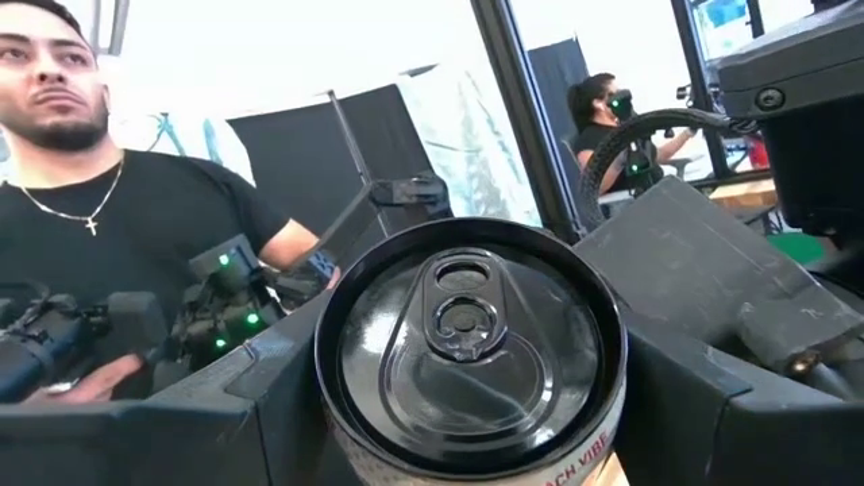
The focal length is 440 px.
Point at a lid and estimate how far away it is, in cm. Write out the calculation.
Location: (469, 343)
Edges: (342, 373), (600, 346)
Apparent span = √((600 − 342)² + (373 − 346)²) = 259 px
Physical span ≈ 4.8 cm
Depth = focal length × physical span ÷ apparent span = 440 × 4.8 ÷ 259 = 8.2 cm
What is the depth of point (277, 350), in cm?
7.4
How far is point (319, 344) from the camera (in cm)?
8.1
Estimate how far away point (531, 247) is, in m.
0.093
